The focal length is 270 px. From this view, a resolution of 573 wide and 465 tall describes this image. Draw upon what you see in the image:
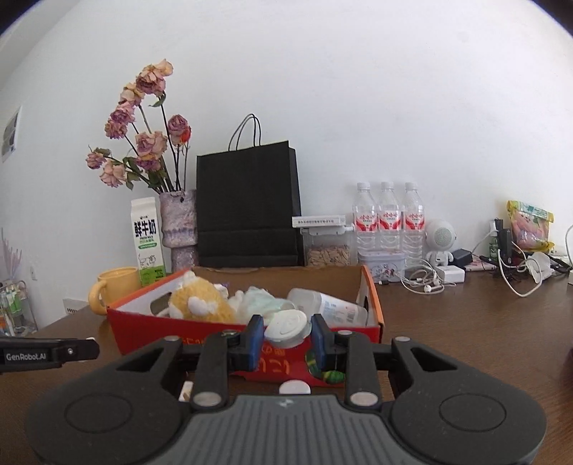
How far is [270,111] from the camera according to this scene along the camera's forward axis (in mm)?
660

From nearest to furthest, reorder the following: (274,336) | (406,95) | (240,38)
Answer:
(274,336) → (406,95) → (240,38)

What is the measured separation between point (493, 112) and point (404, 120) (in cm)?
31.8

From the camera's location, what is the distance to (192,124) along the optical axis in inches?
27.85

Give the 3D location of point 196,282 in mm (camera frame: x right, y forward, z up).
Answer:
(-95, 270, -25)

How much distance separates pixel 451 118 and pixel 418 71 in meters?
0.166

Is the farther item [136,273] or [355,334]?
[136,273]

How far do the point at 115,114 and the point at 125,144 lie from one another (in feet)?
1.173

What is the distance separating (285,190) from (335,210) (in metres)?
0.165

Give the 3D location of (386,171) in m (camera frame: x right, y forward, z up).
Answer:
(0.260, 0.633, 0.227)

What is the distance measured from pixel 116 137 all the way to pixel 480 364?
89.6 cm

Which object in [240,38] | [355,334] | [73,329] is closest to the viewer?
[355,334]

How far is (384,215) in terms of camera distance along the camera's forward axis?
0.611 metres

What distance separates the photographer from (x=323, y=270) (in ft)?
1.443

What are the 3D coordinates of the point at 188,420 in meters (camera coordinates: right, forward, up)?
(-0.021, 0.047, -0.035)

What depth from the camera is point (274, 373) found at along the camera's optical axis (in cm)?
24.5

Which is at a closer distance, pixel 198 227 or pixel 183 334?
pixel 183 334

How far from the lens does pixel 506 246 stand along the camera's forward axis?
534 mm

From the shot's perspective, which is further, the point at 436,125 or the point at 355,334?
the point at 436,125

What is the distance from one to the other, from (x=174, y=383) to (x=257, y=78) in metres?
0.807

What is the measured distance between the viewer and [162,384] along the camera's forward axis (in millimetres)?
62

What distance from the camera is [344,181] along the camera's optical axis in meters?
0.661

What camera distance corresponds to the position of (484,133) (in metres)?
0.548
